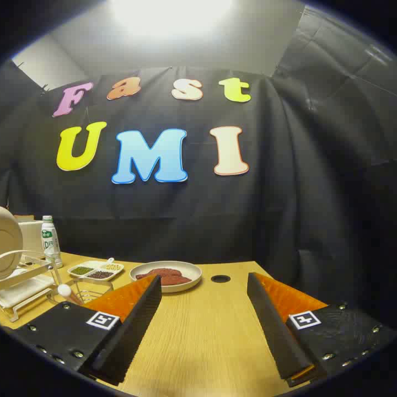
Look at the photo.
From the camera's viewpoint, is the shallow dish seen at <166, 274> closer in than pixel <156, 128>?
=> Yes.
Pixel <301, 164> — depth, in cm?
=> Approx. 74.3 centimeters.
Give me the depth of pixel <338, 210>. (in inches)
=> Approx. 20.2 inches.
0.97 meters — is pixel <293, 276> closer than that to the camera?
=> Yes.
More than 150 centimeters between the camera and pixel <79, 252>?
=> No.
